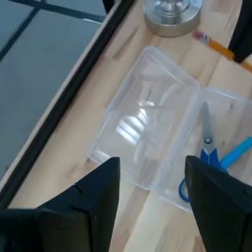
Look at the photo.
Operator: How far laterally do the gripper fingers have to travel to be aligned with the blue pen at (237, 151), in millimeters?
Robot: 159 mm to the right
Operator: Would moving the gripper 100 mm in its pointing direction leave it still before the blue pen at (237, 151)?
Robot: yep
